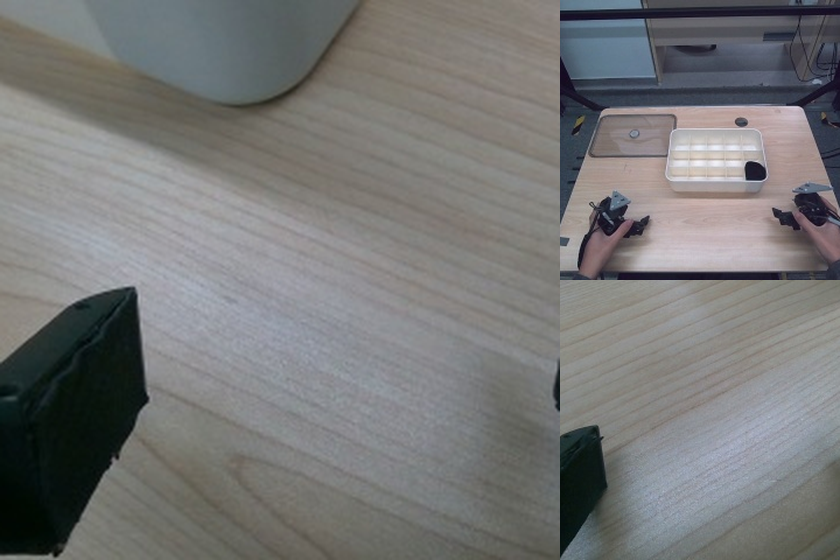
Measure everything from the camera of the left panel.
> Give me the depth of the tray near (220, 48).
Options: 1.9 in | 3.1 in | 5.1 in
5.1 in
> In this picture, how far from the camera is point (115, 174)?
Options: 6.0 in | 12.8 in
6.0 in
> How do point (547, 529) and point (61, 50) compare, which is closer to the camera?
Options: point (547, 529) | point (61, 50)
point (547, 529)
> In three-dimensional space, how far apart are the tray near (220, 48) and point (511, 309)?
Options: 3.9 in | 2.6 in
3.9 in
